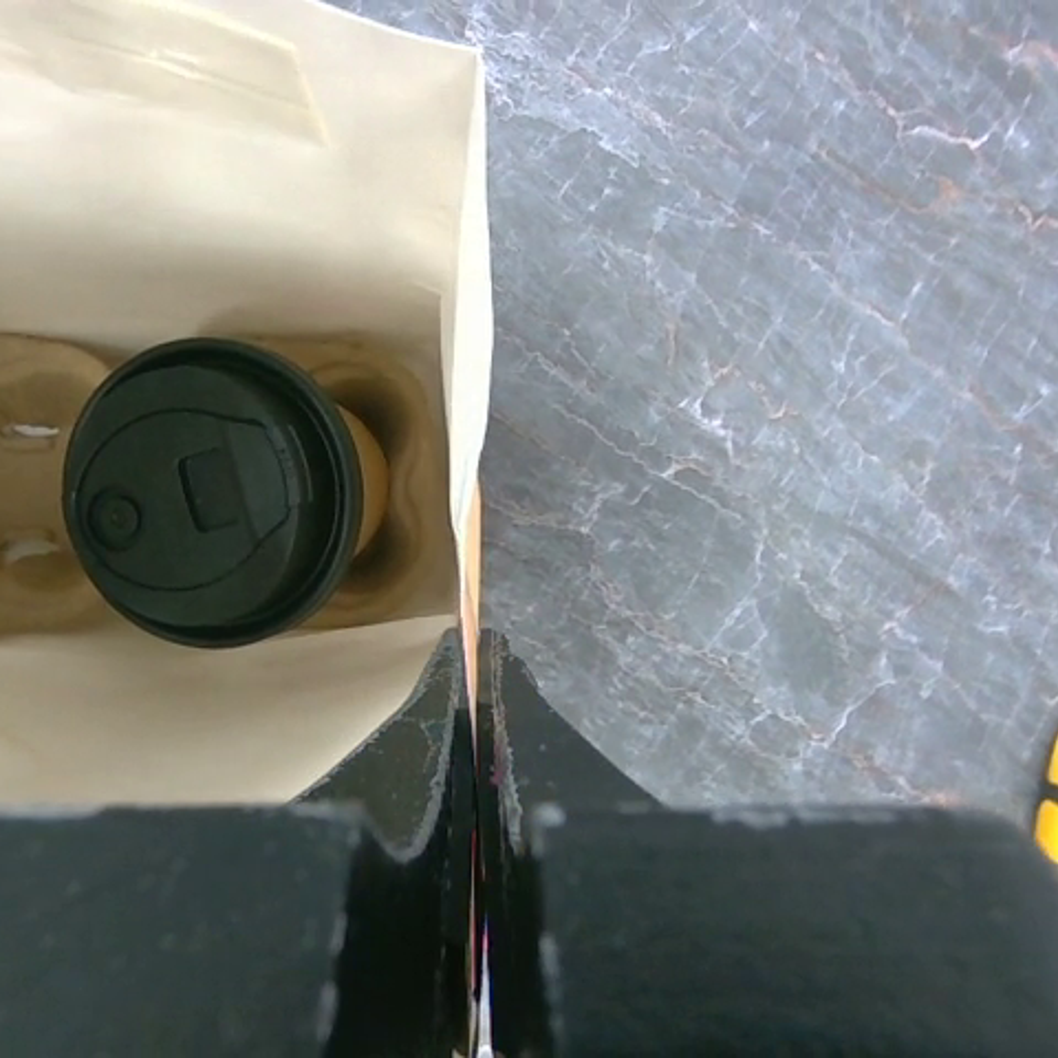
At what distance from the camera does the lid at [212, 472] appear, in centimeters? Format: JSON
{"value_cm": 22}
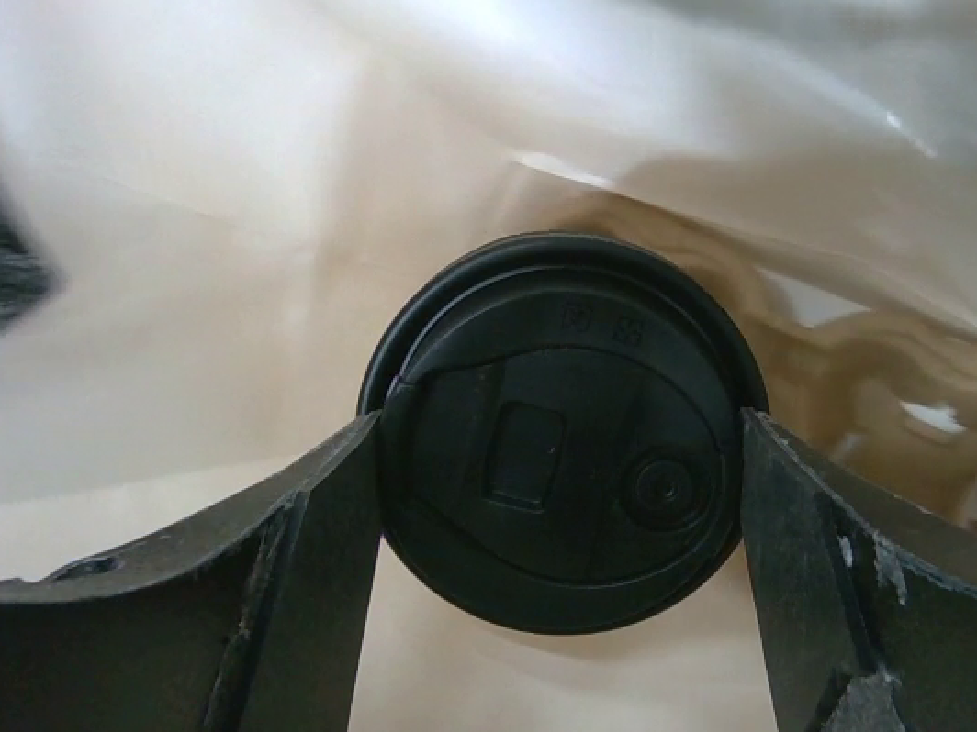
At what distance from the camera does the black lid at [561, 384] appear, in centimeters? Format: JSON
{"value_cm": 14}
